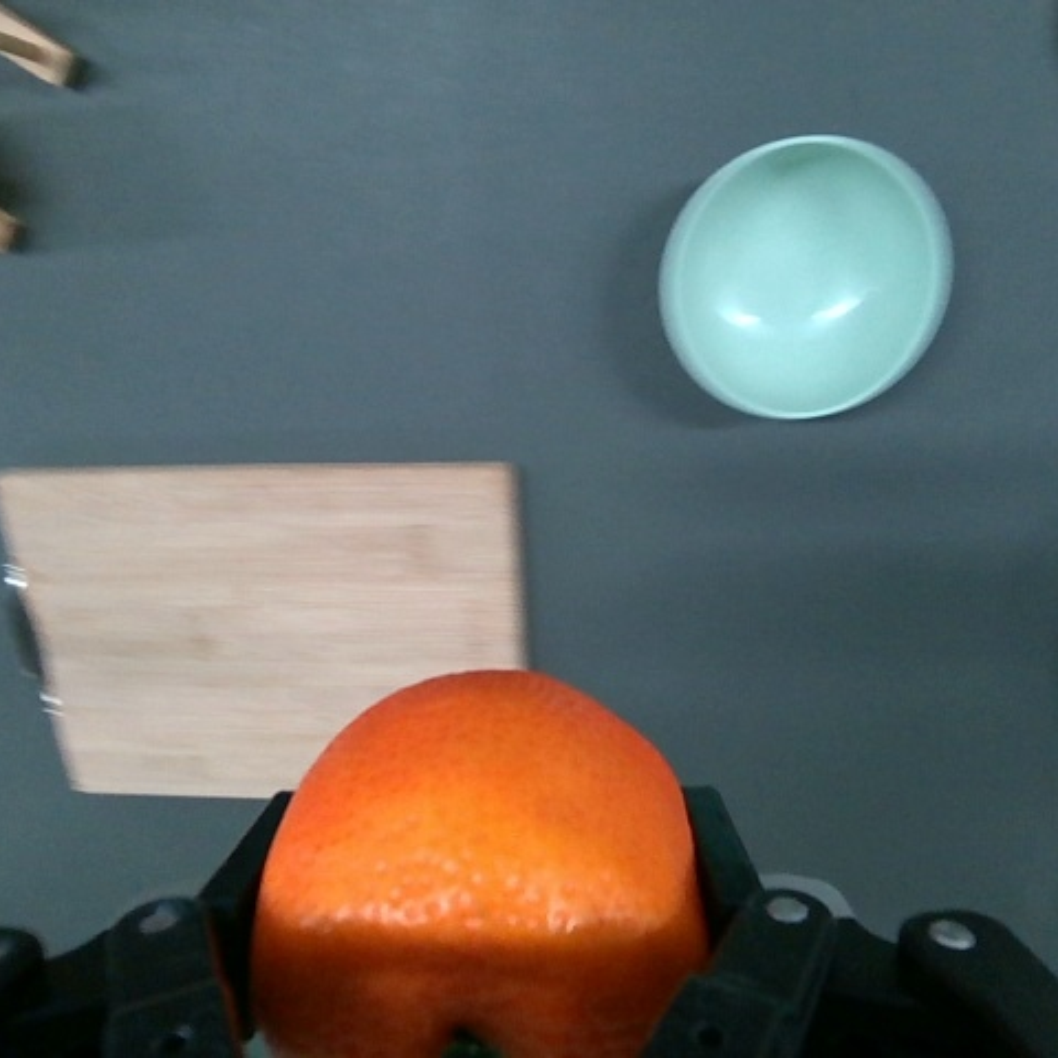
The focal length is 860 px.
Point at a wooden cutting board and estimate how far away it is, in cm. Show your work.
Pixel: (221, 611)
Edges: (36, 635), (523, 627)
Span in the image = √((523 − 36)² + (635 − 627)²) = 487 px
True span ≈ 33.2 cm
Distance = focal length × true span / span in the image = 860 × 33.2 / 487 = 58.6 cm
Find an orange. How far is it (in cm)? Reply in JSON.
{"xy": [481, 880], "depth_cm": 10.7}
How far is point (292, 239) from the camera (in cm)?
48.4
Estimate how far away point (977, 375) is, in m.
0.476
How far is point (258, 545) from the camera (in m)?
0.536
